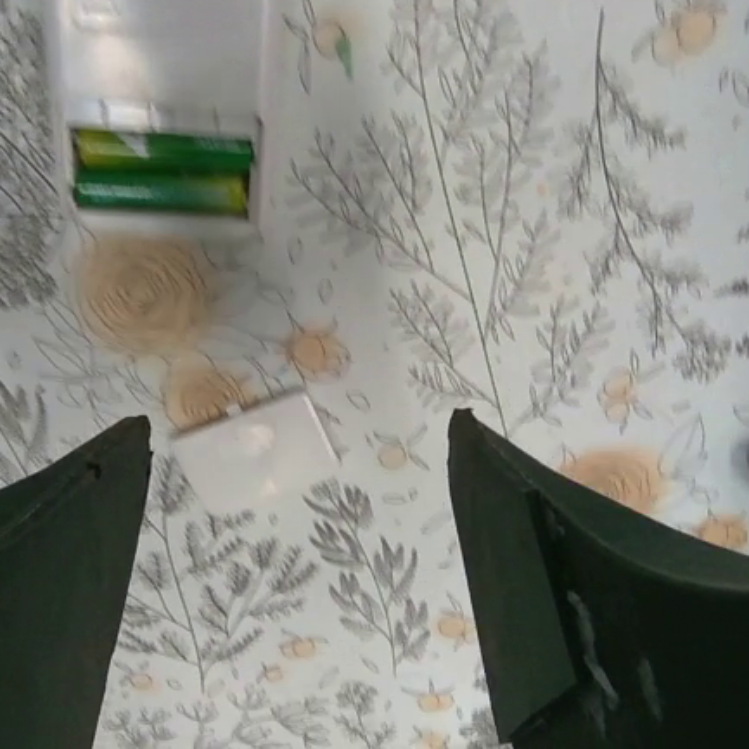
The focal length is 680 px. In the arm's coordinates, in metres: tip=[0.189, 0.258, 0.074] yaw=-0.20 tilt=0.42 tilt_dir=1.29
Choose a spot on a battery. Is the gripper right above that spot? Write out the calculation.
Battery: pixel (102, 151)
Spot straight below the gripper: (293, 313)
Error right in the image: about -0.047 m
Error up in the image: about 0.052 m
Image right, in the arm's axes = (cos(yaw), sin(yaw)) = (cos(-0.20), sin(-0.20)) = (0.980, -0.199)
Image up, in the arm's axes = (-sin(yaw), cos(yaw)) = (0.199, 0.980)
Move = error right * image right + error up * image up = -0.047 * (0.980, -0.199) + 0.052 * (0.199, 0.980) = (-0.036, 0.060) m
Target = tip + move = (0.189, 0.258) + (-0.036, 0.060) = (0.153, 0.318) m
Length of the move = sqrt((-0.036)^2 + 0.060^2) = 0.070 m
Lined up (within 0.02 m)? 0.070 >= 0.02, so no
